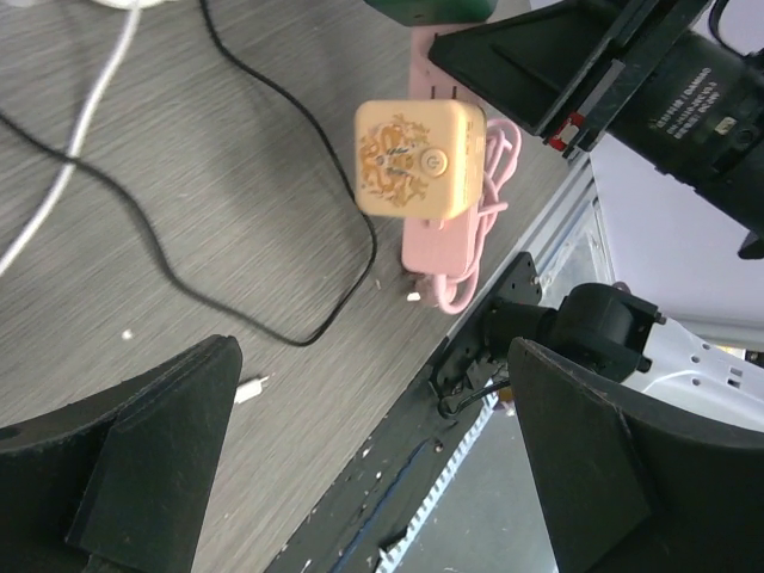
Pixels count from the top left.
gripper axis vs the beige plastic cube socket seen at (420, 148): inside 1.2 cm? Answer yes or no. no
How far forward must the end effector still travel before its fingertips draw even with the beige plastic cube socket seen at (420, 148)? 11.4 cm
